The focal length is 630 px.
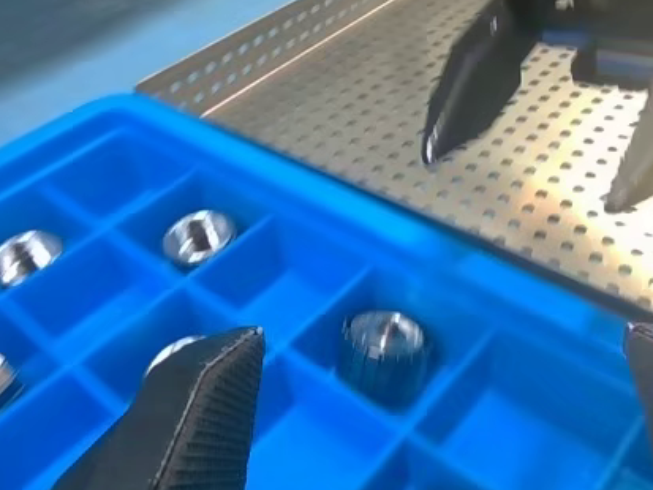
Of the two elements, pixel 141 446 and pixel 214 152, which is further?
pixel 214 152

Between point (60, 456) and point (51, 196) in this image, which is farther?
point (51, 196)

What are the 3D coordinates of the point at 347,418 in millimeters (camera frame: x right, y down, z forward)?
(7, 60, 208)

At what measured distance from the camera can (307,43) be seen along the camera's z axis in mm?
491

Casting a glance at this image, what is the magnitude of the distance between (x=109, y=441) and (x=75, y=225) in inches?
9.92

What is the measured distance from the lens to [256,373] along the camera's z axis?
0.100m

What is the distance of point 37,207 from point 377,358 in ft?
0.621

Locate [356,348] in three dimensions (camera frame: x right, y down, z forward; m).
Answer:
(0.011, 0.038, 0.219)

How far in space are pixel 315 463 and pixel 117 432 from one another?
0.155m

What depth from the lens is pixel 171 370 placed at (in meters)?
0.082

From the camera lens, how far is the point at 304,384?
0.715 feet

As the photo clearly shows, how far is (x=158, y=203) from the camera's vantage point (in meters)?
0.293

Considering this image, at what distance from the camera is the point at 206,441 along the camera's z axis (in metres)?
0.075

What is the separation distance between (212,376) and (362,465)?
5.68 inches

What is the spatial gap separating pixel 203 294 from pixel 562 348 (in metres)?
0.136

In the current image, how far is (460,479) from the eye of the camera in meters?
0.177

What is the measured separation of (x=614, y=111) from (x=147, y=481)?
392 mm

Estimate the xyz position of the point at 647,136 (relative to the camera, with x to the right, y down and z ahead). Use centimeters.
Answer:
(7.8, -2.7, 14.6)

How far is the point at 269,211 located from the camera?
0.273 m

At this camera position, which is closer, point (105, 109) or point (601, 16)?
point (601, 16)

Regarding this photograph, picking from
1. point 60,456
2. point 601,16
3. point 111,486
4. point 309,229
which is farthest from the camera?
point 309,229

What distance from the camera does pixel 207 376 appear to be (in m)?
0.081

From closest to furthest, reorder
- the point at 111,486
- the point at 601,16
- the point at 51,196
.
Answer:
the point at 111,486 < the point at 601,16 < the point at 51,196
